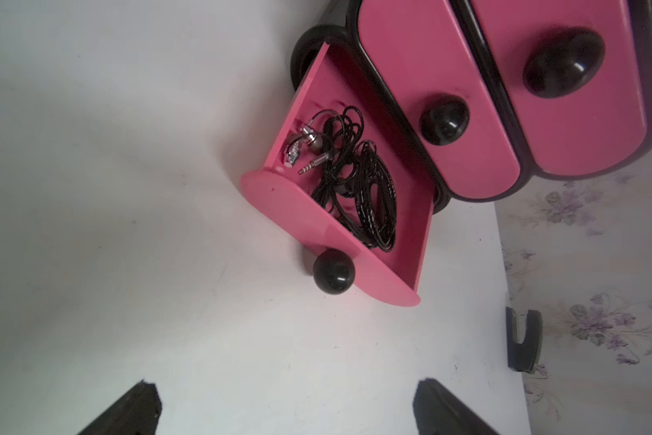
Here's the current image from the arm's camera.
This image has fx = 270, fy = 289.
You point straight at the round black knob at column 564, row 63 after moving 13.8 cm to the right and 10.1 cm up.
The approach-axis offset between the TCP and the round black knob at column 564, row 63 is 9.6 cm.
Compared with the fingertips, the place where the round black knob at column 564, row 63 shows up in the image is higher.
